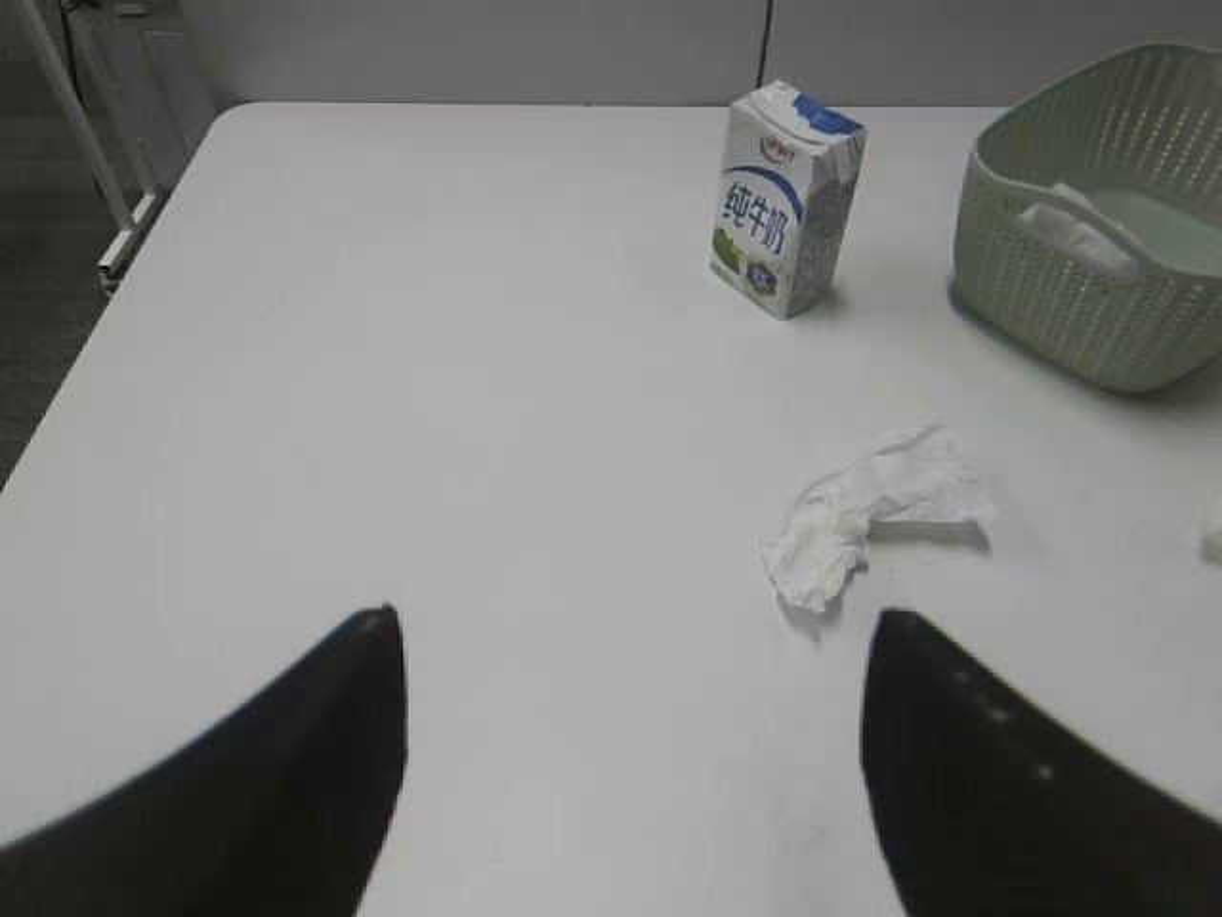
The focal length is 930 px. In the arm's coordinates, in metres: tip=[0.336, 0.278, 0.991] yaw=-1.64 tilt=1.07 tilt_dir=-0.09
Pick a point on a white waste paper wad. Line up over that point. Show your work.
White waste paper wad: pixel (913, 478)
Where the gripper would land: below the image
Error right in the image ~ 0.143 m
Error up in the image ~ 0.212 m
Image right, in the arm's axes = (cos(yaw), sin(yaw)) = (cos(-1.64), sin(-1.64)) = (-0.069, -0.998)
Image up, in the arm's axes = (-sin(yaw), cos(yaw)) = (0.998, -0.069)
Move = error right * image right + error up * image up = 0.143 * (-0.069, -0.998) + 0.212 * (0.998, -0.069) = (0.202, -0.157) m
New position = tip + move = (0.336, 0.278) + (0.202, -0.157) = (0.538, 0.121) m
Length of the move = sqrt(0.202**2 + (-0.157)**2) = 0.256 m
Lined up before moving (within 0.02 m)? 0.256 >= 0.02, so no
